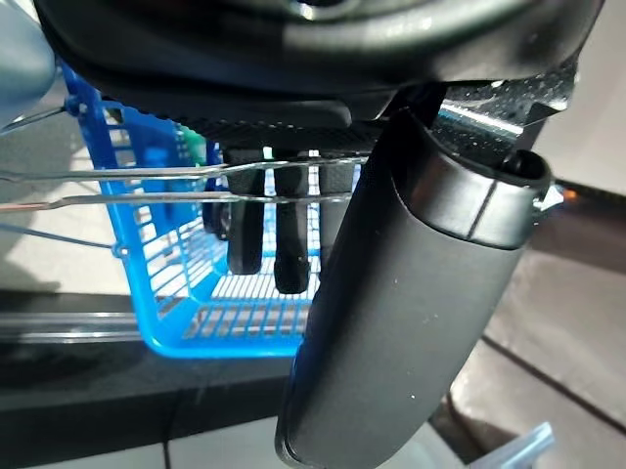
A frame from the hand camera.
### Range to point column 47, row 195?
Close to 50.6 centimetres.

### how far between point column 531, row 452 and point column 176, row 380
I'd say 79.5 centimetres.

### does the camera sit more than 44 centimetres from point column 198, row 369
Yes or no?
yes

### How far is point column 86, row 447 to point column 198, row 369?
21.7 centimetres

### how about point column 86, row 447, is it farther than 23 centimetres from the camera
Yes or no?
yes

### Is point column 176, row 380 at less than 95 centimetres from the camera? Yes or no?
yes

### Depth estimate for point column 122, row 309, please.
60.6 centimetres, roughly.

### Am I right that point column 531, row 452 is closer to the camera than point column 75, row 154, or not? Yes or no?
no

